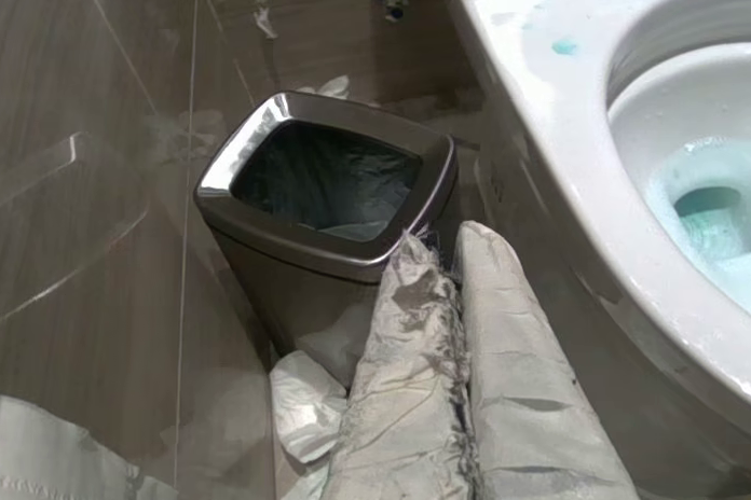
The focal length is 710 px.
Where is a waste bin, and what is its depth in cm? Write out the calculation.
Location: (330, 174)
Edges: (258, 313), (367, 107)
Span in the image = sqrt((367 - 258)^2 + (313 - 107)^2) = 233 px
True span ≈ 23.6 cm
Depth = focal length * true span / span in the image = 710 * 23.6 / 233 = 71.9 cm
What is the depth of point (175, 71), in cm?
73.8
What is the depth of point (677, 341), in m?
0.385
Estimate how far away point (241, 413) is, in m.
0.679
